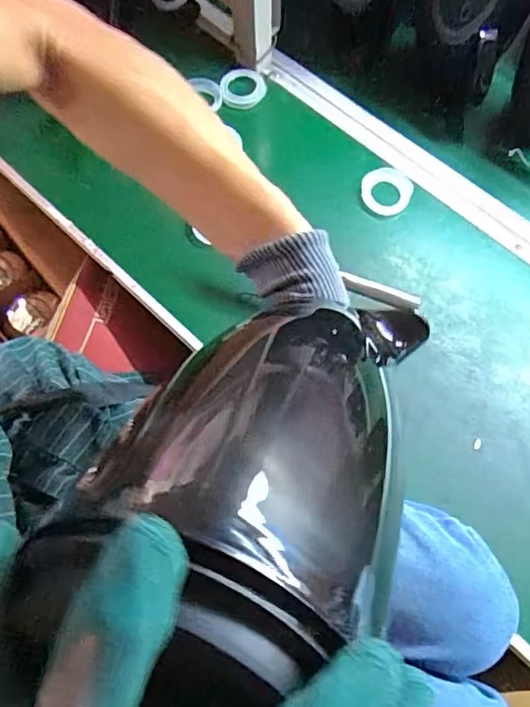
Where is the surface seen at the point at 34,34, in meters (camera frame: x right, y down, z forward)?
(-0.128, -0.177, 0.306)

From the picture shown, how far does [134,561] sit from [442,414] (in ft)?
1.59

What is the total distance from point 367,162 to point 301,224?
0.39 meters

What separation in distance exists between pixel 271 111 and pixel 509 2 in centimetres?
28.7

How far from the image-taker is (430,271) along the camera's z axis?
613 mm

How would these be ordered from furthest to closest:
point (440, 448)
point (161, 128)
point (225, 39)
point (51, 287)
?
1. point (51, 287)
2. point (225, 39)
3. point (440, 448)
4. point (161, 128)

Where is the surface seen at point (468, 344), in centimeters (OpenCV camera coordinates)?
(21.7, -0.9, 58.6)

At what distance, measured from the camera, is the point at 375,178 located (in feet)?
2.15

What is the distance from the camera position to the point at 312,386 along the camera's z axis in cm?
33.4

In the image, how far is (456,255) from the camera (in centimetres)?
61.9

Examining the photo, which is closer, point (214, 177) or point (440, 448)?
point (214, 177)

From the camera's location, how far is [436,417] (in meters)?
0.57

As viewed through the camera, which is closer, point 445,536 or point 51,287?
point 445,536

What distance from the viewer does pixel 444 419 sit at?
1.853 ft

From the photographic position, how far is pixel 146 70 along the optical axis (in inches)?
12.97

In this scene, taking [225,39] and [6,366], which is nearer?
[6,366]

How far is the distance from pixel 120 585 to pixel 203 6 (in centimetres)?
83.1

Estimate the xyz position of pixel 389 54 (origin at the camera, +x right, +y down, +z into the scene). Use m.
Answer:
(0.178, -0.427, 0.786)

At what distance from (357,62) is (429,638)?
80.2 cm

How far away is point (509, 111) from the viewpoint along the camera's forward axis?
706 millimetres

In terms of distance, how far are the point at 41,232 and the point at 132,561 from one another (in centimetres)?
86.1

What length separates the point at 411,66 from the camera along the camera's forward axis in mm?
779

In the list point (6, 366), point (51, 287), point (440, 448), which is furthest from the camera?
point (51, 287)
